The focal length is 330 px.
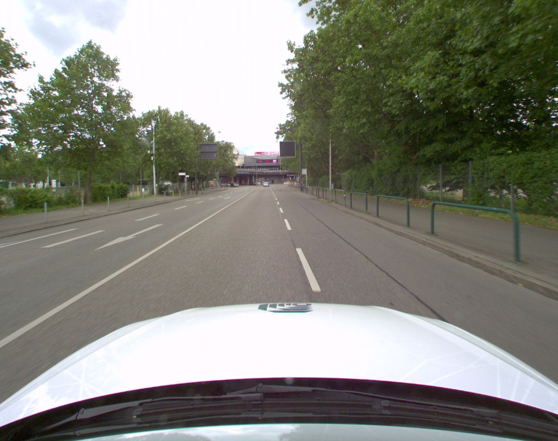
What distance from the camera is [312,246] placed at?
7.85m

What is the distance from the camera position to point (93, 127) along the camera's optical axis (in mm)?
23923

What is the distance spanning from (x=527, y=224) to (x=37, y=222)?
752 inches

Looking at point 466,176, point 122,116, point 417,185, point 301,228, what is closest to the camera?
point 301,228

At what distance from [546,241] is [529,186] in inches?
197

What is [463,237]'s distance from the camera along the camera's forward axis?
813 centimetres

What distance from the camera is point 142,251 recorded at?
787 centimetres

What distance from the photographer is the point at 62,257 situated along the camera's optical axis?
7.51m

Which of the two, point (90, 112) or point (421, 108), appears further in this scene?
point (90, 112)

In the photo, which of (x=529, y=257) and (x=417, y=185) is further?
(x=417, y=185)

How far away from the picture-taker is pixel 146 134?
43.3 metres

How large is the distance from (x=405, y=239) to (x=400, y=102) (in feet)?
29.1

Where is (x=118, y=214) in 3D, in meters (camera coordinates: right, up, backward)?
(-9.31, 0.39, -19.16)

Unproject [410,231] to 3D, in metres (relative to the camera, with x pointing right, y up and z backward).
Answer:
(3.71, -0.28, -9.24)

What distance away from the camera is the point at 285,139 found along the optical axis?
5308 centimetres

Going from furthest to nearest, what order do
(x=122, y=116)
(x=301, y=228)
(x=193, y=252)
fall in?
(x=122, y=116)
(x=301, y=228)
(x=193, y=252)

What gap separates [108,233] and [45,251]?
275cm

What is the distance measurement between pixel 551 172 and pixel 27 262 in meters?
14.5

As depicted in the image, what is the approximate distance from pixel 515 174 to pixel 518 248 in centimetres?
627

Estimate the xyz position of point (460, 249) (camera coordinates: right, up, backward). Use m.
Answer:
(3.75, -0.56, -6.82)

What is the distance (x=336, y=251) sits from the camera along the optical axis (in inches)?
289

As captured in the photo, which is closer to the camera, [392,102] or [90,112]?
[392,102]

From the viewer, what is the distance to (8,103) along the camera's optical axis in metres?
13.4
